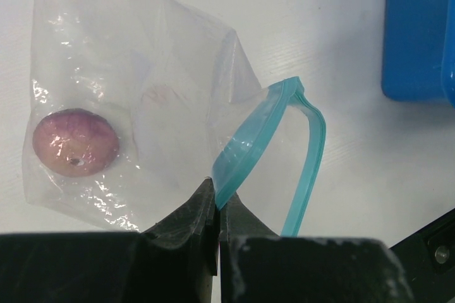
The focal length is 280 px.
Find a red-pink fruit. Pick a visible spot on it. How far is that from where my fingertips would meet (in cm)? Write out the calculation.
Where the fingertips would meet: pixel (220, 185), depth ≈ 14.9 cm
Red-pink fruit: pixel (75, 142), depth ≈ 28.5 cm
Ahead = object depth - fingertip depth = 28.5 - 14.9 = 13.6 cm
Right of the fingertips ≈ -15.6 cm
Down from the fingertips ≈ -2.9 cm
Total distance = √(ahead² + right² + down²) = √(13.6² + (-15.6)² + (-2.9)²) = 20.9 cm
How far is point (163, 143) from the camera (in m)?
0.328
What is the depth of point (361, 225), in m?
0.414
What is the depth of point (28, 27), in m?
0.289
